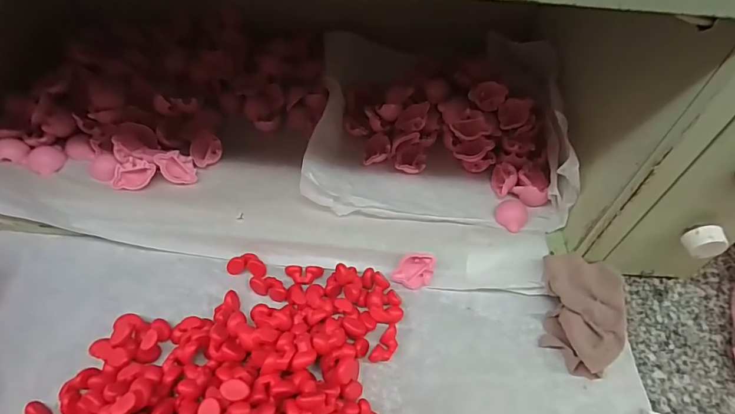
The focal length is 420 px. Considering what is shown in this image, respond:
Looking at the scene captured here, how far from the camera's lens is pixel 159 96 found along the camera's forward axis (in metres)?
0.400

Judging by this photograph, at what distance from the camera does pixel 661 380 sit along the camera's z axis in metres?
0.316

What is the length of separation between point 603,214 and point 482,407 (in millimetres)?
171

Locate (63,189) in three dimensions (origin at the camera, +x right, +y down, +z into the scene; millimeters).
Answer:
(-267, -15, 366)

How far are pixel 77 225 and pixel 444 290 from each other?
312 mm

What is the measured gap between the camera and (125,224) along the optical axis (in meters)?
0.354

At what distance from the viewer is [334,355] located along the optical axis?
0.951ft

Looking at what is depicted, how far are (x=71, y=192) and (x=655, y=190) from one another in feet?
1.517

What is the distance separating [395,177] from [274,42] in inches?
9.24

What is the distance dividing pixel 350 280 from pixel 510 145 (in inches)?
8.07

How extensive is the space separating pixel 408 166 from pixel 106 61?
0.316 meters

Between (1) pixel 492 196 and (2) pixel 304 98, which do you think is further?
(2) pixel 304 98

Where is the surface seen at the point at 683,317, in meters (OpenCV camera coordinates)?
(0.267, 0.093, 0.351)

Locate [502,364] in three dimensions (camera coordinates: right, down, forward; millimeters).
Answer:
(101, 118, 312)

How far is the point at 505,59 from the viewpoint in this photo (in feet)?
1.485

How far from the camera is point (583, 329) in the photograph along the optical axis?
1.021 feet

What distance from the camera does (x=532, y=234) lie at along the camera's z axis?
370 millimetres

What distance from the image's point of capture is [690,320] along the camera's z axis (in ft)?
1.150

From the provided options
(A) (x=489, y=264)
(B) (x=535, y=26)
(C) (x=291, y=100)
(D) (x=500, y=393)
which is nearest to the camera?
(D) (x=500, y=393)

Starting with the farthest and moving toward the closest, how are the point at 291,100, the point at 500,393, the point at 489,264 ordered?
the point at 291,100 → the point at 489,264 → the point at 500,393

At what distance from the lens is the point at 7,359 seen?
11.35 inches

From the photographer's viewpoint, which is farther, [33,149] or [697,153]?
[33,149]

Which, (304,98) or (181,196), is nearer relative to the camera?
(181,196)
